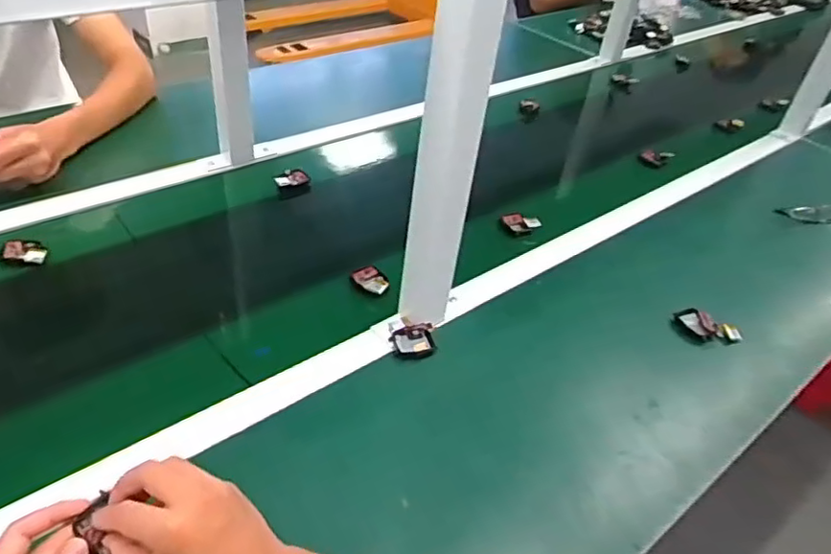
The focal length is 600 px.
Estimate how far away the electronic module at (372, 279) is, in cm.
73.8
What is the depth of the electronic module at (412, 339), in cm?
65.9
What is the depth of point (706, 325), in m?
0.712
